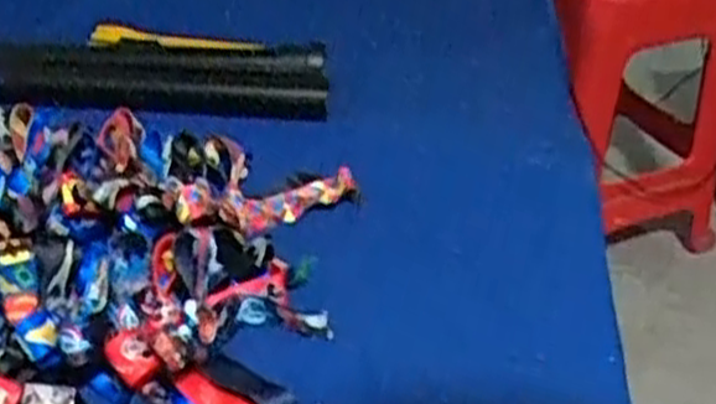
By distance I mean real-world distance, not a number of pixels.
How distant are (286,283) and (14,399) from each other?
0.153 meters

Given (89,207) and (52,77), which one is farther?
(52,77)

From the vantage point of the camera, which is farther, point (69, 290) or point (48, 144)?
point (48, 144)

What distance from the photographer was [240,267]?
1.634 ft

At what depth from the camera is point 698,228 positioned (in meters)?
1.718

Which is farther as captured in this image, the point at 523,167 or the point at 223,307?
the point at 523,167

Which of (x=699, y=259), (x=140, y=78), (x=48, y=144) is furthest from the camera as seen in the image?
(x=699, y=259)

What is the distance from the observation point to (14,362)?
1.373ft

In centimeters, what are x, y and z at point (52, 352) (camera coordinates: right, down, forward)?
(-13.3, 6.6, 42.6)

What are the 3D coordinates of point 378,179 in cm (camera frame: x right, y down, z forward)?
(1.5, -1.7, 72.4)

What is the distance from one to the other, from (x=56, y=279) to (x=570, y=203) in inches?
12.12

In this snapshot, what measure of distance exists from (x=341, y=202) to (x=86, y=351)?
0.626ft

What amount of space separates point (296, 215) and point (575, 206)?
17.2cm

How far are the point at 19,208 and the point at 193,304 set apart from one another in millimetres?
112

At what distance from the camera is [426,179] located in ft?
2.269

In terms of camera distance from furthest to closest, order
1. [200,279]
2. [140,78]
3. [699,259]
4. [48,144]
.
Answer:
[699,259], [140,78], [48,144], [200,279]

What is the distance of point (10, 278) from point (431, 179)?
1.041 ft

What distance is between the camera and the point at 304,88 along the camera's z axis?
2.145 feet

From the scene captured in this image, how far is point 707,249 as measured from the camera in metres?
1.757

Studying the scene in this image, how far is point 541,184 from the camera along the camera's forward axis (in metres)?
0.602

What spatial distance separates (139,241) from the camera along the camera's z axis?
0.504 meters

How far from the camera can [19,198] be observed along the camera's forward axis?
0.502 m

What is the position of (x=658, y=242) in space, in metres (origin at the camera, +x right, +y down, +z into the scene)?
(0.497, 0.066, 1.652)
